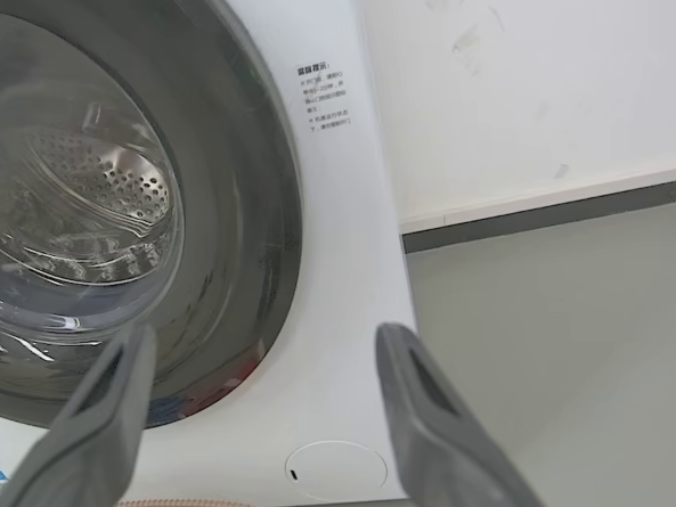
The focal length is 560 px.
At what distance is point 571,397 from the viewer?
768 mm

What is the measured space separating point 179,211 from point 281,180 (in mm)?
101

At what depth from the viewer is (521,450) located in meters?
0.712

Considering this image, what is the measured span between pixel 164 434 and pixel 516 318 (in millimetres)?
582

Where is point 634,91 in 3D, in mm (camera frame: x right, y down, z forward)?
(470, -257, 1007)

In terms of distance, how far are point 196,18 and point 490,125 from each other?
2.543 ft

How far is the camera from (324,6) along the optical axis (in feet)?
1.245

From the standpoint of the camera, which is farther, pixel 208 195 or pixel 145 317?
pixel 145 317

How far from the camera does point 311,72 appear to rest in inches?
15.73

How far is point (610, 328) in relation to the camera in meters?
0.863

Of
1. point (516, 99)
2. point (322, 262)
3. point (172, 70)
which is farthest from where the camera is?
point (516, 99)

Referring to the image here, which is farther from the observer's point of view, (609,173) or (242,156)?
(609,173)

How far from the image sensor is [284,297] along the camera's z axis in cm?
43.9

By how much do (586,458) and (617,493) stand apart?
53 mm

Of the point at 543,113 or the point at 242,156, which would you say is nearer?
the point at 242,156

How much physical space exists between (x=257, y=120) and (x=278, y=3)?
0.077 meters

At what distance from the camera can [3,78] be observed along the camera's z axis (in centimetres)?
43.0

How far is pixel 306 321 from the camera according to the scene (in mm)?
507

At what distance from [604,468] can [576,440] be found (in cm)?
4.8

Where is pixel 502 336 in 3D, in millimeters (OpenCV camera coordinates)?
(246, 129, 898)

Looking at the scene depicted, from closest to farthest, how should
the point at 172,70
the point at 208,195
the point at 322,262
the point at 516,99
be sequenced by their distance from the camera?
1. the point at 172,70
2. the point at 208,195
3. the point at 322,262
4. the point at 516,99

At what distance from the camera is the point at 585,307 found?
91.4cm

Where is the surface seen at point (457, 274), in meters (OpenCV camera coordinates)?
(0.211, 0.040, 1.067)
